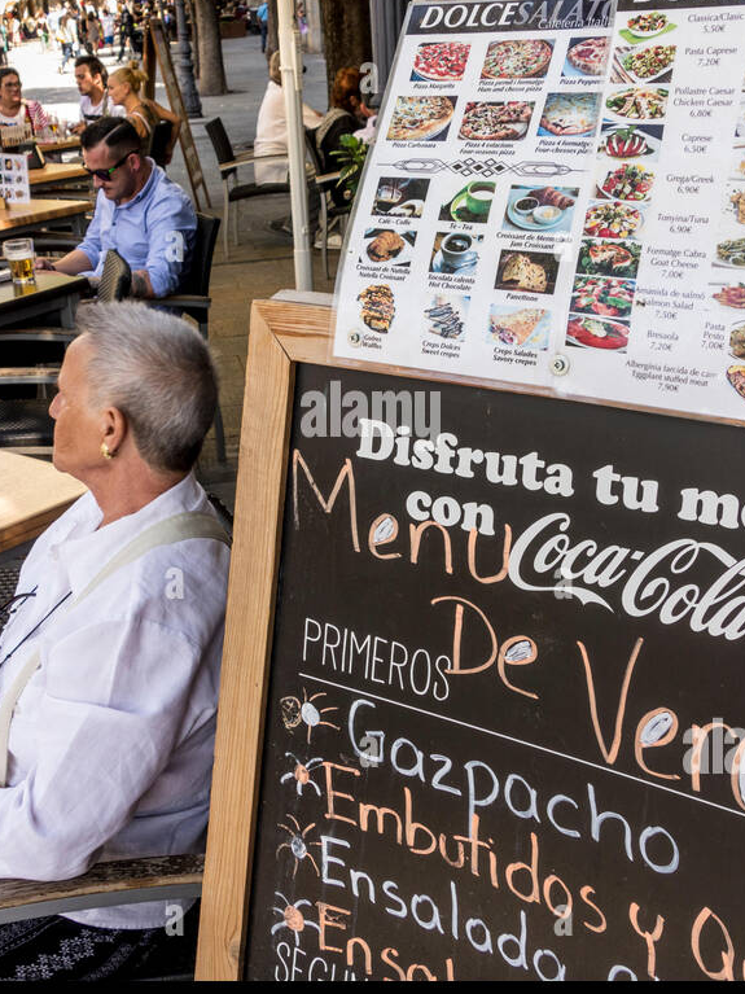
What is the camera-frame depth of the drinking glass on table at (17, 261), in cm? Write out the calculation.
Edges: (16, 238), (24, 284)
Real size across the view: about 21.0 cm
Size in the image = sqrt((24 - 16)^2 + (284 - 238)^2) = 47 px
Focal length: about 1170 px
Depth = focal length * real size / size in the image = 1170 * 21.0 / 47 = 522.8 cm
